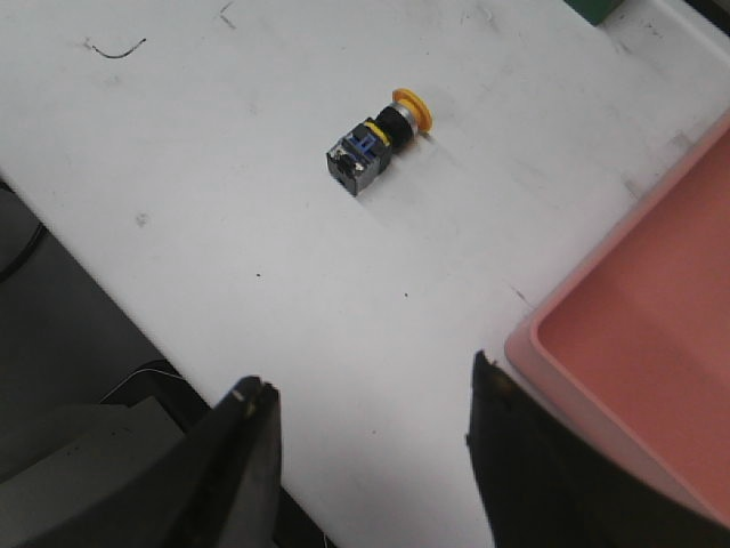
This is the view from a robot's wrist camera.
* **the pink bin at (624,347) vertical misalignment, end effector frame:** 12 cm down
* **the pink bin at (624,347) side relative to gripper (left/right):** right
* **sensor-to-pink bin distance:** 38 cm
